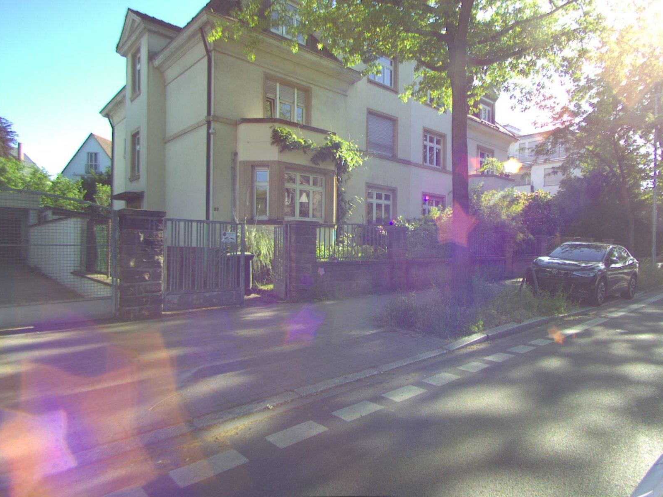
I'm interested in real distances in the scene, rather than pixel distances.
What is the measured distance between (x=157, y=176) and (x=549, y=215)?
20165 millimetres

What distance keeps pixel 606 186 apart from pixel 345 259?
23784 mm

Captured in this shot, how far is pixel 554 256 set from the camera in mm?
11275

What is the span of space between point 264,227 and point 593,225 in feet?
73.7

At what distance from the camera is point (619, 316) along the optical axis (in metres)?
8.60

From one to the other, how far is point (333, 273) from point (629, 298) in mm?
8788

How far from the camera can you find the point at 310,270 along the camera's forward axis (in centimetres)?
953

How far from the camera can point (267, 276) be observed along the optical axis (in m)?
12.0

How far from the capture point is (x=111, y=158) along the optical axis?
2244 centimetres

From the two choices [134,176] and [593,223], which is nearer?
[134,176]

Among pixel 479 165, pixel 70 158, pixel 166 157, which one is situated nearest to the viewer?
pixel 166 157

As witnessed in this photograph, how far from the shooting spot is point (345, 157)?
50.0 ft

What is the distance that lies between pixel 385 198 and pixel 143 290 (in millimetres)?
13299

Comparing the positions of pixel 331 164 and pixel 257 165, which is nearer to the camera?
pixel 257 165

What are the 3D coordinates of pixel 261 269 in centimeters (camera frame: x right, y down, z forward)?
(-205, 60, 1228)

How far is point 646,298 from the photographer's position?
11.6 metres

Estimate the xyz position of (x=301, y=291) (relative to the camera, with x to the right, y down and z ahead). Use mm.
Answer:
(-681, 936, 9373)

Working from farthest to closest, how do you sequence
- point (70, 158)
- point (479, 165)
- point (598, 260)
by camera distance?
point (70, 158), point (479, 165), point (598, 260)

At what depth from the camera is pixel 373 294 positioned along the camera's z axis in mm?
10430

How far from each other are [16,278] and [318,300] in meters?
9.71

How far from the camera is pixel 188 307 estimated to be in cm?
789

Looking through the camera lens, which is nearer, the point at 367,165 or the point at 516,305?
the point at 516,305

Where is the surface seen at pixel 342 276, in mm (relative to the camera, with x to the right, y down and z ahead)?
(288, 653, 10170)
